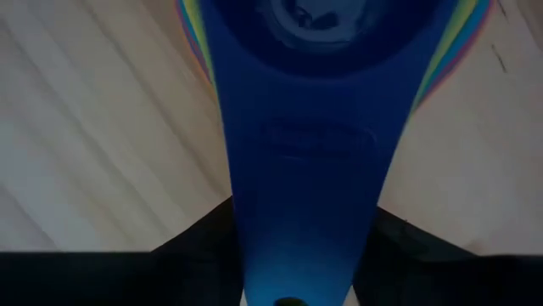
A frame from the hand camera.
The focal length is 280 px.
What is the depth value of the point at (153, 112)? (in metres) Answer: Its depth is about 0.131 m.
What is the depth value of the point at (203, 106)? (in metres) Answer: Its depth is about 0.130 m.
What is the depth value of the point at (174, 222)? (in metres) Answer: Its depth is about 0.140 m.
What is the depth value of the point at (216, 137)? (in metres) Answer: Its depth is about 0.132 m.
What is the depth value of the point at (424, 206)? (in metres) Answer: Its depth is about 0.133 m.
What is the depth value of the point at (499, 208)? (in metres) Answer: Its depth is about 0.132 m.
